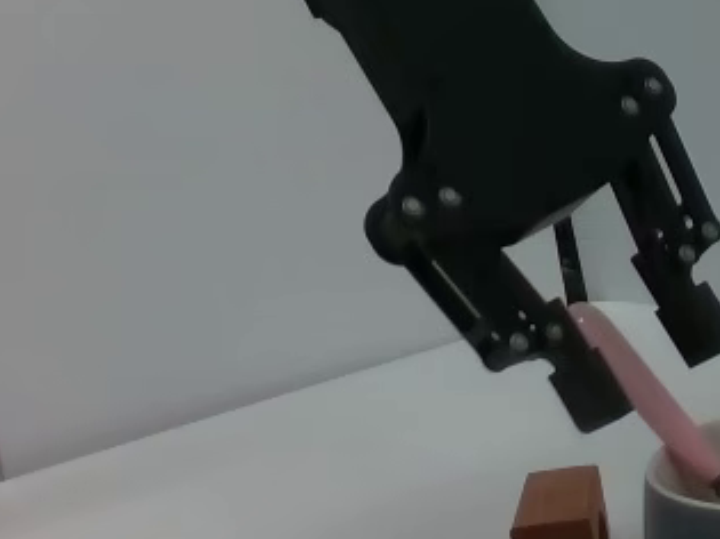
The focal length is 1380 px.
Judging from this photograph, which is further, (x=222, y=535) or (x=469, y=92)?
(x=222, y=535)

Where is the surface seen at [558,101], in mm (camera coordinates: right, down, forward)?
(50, -42, 342)

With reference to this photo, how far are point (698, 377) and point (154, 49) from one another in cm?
40.9

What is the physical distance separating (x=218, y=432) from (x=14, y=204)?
192 millimetres

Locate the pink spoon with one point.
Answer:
(648, 412)

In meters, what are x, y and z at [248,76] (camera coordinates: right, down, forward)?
(-0.075, -0.130, 0.937)

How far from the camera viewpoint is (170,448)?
862 millimetres

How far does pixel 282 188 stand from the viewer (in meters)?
0.952

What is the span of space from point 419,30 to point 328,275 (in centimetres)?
63.4

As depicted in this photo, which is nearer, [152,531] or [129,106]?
[152,531]

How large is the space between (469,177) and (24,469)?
62.8 cm

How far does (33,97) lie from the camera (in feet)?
2.925

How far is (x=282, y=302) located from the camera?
958 mm

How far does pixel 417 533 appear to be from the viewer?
24.48 inches

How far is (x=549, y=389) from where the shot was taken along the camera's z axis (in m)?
0.814

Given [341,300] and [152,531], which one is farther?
[341,300]

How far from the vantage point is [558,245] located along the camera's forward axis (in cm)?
104.2

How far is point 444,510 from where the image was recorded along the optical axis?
2.116 ft
